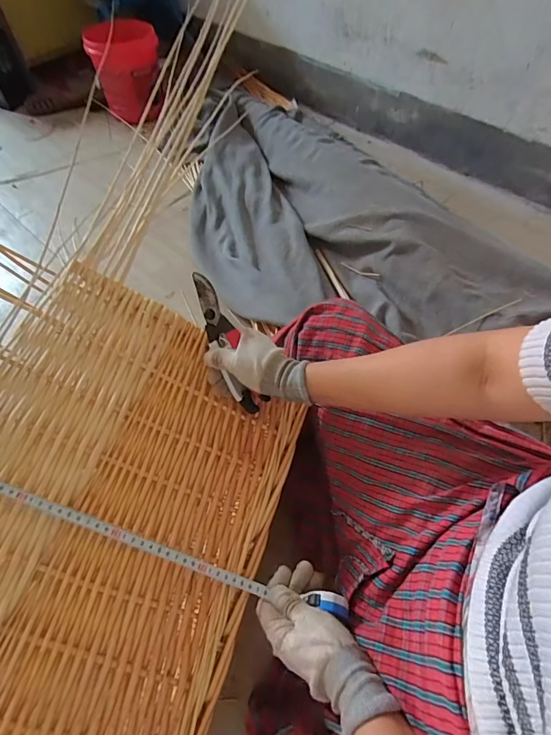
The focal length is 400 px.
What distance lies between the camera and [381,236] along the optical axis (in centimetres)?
103.7

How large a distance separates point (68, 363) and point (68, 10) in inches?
69.02

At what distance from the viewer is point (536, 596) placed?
0.29 m

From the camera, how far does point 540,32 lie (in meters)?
1.01

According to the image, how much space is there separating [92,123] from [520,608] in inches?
75.38

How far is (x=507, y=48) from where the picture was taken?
1.11 metres

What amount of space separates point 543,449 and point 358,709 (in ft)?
1.09

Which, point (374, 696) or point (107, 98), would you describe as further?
point (107, 98)

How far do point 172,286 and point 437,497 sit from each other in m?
0.90

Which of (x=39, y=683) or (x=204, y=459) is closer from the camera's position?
(x=39, y=683)

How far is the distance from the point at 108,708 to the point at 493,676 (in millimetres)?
345

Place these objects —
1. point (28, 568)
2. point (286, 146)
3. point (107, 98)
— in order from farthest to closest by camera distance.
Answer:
point (107, 98)
point (286, 146)
point (28, 568)

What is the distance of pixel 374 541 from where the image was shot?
495 mm

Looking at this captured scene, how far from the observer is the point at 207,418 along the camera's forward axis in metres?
0.54

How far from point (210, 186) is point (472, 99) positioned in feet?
2.69

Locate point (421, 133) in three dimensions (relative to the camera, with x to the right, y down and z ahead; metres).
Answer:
(0.493, -0.790, 1.364)

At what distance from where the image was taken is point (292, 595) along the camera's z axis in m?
0.45

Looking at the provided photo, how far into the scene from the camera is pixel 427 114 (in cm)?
132.0

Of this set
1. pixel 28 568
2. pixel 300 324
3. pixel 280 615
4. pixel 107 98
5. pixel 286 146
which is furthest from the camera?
pixel 107 98

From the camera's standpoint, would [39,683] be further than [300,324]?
No

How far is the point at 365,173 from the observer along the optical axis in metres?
1.16

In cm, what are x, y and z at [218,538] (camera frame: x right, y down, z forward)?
(-6.9, 20.6, 48.9)

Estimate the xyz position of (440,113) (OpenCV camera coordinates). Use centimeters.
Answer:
(52.4, -80.9, 128.8)
